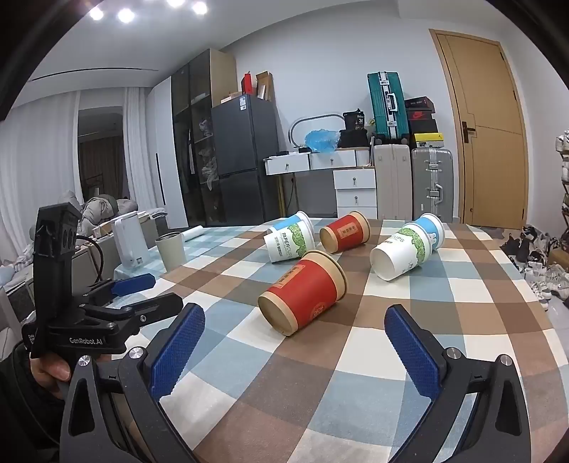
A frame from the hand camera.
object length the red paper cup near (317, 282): 0.11 metres
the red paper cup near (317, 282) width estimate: 0.06 metres
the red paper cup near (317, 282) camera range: 0.24 metres
